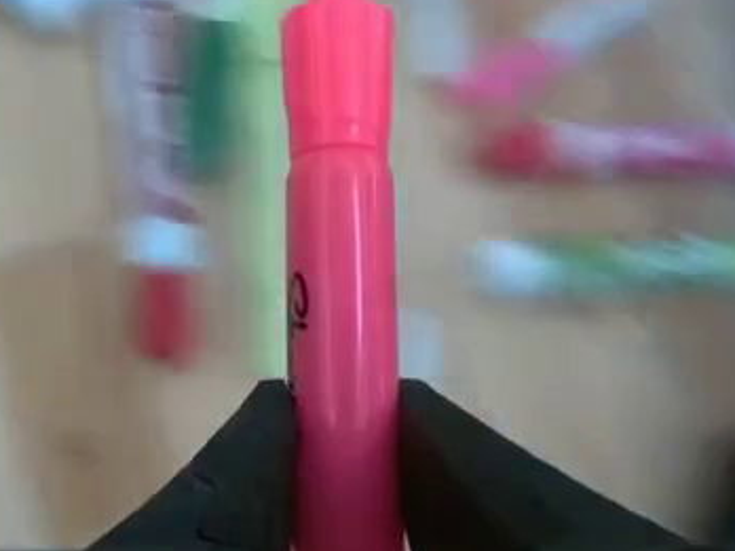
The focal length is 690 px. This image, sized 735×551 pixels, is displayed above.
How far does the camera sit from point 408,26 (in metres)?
0.235

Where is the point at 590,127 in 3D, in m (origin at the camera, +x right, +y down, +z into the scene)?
(0.078, -0.053, 0.257)

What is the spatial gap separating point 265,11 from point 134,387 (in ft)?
0.404

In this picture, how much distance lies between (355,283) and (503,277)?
13.2cm

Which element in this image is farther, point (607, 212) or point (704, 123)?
point (704, 123)

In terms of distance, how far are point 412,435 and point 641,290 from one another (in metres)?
0.189

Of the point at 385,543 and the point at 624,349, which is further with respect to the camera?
the point at 624,349

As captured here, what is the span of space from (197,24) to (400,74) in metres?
0.068

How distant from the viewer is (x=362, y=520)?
9.0 cm

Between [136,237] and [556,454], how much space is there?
0.153 meters

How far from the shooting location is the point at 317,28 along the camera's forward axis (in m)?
0.102

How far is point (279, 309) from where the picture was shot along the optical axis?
0.206 meters

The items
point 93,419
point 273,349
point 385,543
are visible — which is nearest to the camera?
point 385,543

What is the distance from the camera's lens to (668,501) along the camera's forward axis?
249 millimetres

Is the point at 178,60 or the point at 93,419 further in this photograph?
the point at 178,60

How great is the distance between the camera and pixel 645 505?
246mm

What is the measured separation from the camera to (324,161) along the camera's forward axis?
3.88 inches

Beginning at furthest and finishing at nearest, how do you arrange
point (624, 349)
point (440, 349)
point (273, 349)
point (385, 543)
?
point (624, 349), point (440, 349), point (273, 349), point (385, 543)

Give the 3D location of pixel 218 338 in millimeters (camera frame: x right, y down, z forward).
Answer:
(-44, 19, 198)

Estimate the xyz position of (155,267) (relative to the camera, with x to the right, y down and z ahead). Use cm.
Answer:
(-5.9, -0.2, 18.6)

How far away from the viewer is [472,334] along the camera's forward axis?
0.753ft

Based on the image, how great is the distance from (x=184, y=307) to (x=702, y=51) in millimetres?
222

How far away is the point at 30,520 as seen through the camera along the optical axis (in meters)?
0.173
